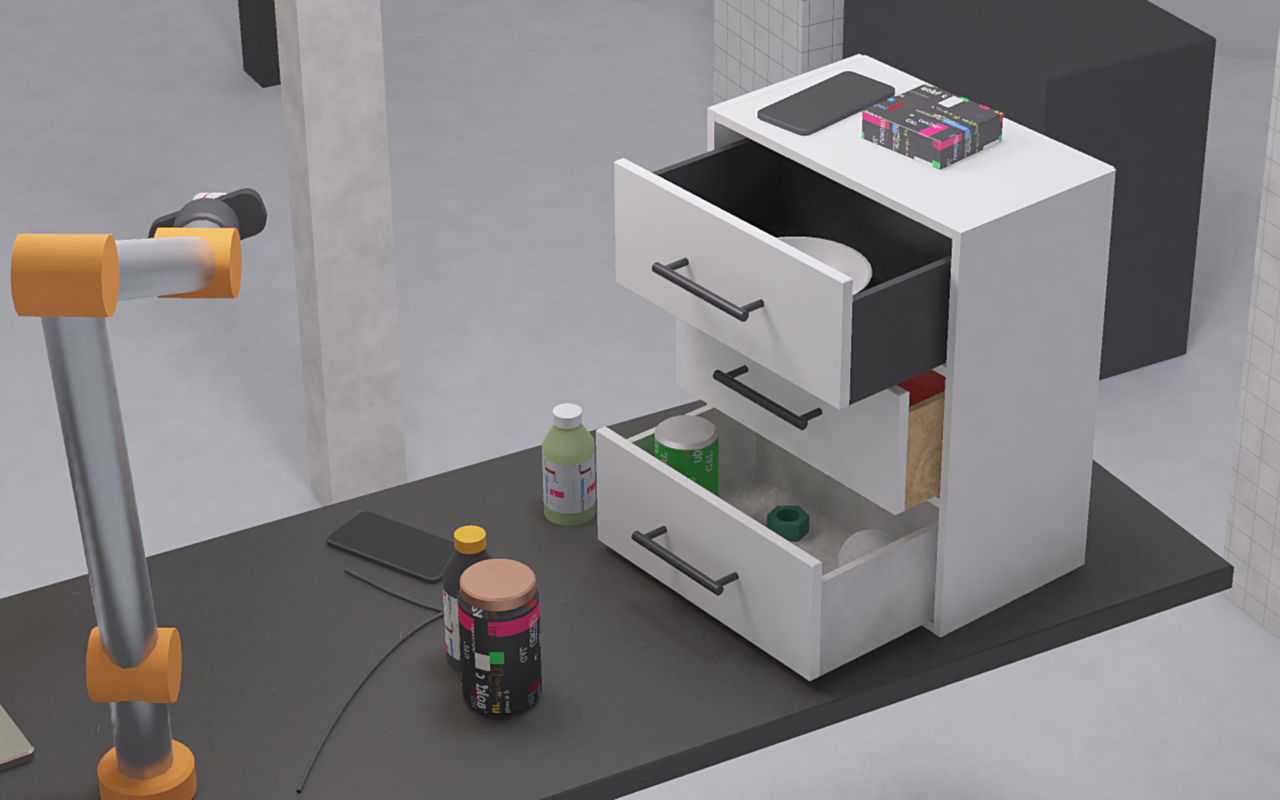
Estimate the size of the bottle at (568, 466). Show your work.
True size ≈ 13.2 cm
Edge pixels: (567, 404), (569, 524)
Size in pixels = sqrt((569 - 567)^2 + (524 - 404)^2) = 120 px
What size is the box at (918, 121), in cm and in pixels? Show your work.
True size ≈ 11.5 cm
Edge pixels: (876, 105), (986, 147)
Size in pixels = sqrt((986 - 876)^2 + (147 - 105)^2) = 118 px
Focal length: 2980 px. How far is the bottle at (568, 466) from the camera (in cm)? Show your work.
Distance from the camera = focal length * true size / size in pixels = 2980 * 13.2 / 120 = 327.8 cm
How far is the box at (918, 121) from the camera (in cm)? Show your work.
Distance from the camera = focal length * true size / size in pixels = 2980 * 11.5 / 118 = 290.4 cm
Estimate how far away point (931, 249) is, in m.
2.897
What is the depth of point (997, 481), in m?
2.921
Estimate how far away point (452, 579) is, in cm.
286.8
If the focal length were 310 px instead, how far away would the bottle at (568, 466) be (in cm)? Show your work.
Distance from the camera = focal length * true size / size in pixels = 310 * 13.2 / 120 = 34.1 cm
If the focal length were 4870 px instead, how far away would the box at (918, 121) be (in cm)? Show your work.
Distance from the camera = focal length * true size / size in pixels = 4870 * 11.5 / 118 = 474.6 cm
